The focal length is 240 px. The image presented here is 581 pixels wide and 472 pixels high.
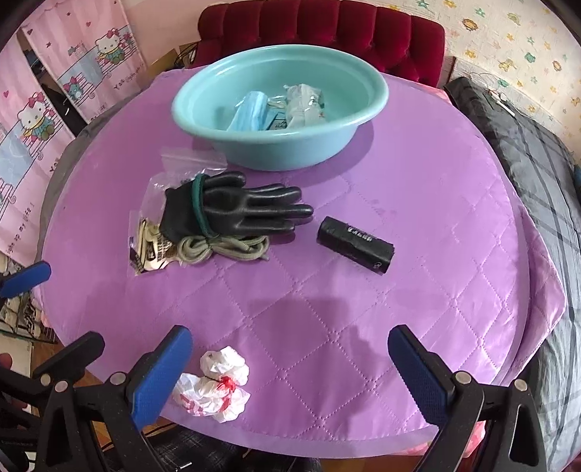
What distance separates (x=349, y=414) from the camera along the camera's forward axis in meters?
0.17

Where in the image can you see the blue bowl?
(280, 102)

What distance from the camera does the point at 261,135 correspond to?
194 millimetres

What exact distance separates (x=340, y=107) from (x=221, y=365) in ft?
1.23

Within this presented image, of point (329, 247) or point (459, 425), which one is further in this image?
point (329, 247)

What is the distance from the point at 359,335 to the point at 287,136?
190mm

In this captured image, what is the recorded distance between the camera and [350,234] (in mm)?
221

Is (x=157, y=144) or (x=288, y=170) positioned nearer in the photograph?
(x=288, y=170)

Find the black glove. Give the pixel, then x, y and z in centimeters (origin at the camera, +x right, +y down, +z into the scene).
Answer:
[238, 212], at (-4.6, -2.1, 20.7)

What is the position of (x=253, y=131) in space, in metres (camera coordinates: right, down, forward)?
(-0.033, -0.093, 0.196)

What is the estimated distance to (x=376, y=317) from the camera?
0.677 feet

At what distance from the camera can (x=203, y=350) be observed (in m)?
0.21

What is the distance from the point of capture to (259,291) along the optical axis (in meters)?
0.23

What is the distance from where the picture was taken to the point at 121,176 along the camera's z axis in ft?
1.05

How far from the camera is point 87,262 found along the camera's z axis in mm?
258

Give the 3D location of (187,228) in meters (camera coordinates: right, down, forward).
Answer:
(-0.096, -0.009, 0.207)

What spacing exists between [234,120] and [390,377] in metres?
0.37

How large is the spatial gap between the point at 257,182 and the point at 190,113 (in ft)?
0.43

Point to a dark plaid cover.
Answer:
(547, 183)

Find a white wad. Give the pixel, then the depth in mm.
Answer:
[215,384], 160 mm

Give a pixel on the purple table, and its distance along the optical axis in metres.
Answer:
(412, 206), 0.257 metres

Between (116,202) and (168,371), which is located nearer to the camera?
(168,371)
